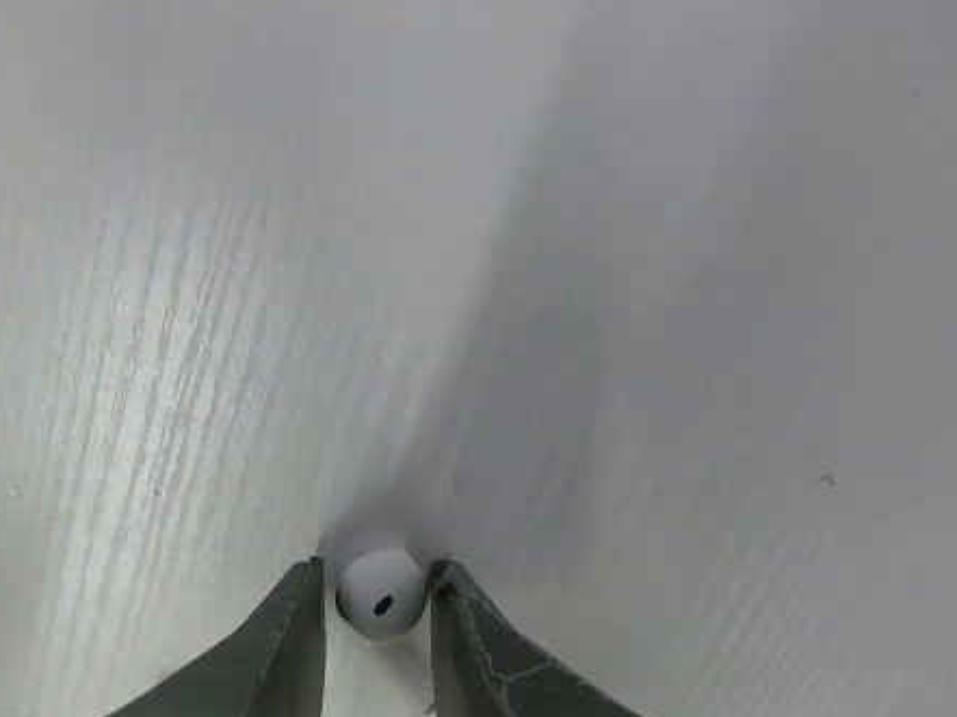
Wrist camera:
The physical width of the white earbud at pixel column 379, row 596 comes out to 1.6 centimeters.
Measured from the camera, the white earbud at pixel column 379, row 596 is 14.6 centimeters away.
